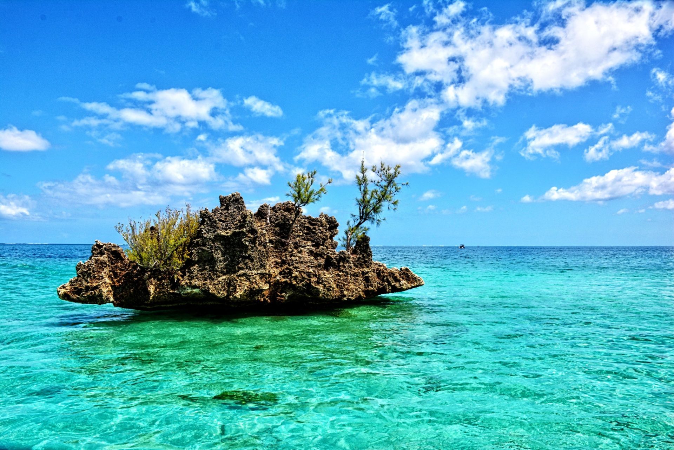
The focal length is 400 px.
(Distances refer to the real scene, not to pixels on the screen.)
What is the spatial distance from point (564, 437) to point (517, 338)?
5.70 meters

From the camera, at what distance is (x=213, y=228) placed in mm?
12914

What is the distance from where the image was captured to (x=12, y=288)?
21.3m

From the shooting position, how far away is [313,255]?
14398 millimetres

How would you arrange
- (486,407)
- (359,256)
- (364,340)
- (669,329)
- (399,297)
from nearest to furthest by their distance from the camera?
(486,407) → (364,340) → (669,329) → (359,256) → (399,297)

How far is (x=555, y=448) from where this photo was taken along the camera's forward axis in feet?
16.3

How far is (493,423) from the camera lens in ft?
18.3

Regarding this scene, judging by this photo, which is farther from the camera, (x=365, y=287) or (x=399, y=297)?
(x=399, y=297)

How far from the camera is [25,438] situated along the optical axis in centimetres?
508

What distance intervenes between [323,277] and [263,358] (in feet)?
18.9

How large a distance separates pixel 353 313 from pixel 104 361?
8.13 meters

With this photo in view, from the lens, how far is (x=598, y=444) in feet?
16.7

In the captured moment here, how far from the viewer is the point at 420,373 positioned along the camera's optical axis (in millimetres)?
7555

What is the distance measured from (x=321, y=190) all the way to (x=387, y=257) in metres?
59.2

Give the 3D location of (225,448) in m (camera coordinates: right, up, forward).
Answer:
(-1.35, -2.70, 4.85)

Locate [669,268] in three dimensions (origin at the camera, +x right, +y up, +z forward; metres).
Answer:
(35.85, -4.71, 43.19)

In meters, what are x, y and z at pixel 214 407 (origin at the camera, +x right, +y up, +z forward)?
(-1.81, -2.69, 5.92)

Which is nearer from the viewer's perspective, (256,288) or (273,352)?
(273,352)

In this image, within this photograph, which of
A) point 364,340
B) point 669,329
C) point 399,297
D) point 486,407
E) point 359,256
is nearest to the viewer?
point 486,407

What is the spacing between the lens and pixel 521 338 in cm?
1073

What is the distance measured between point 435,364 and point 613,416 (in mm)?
3076

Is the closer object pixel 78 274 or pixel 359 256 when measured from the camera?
pixel 78 274

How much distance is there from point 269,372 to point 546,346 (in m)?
6.85
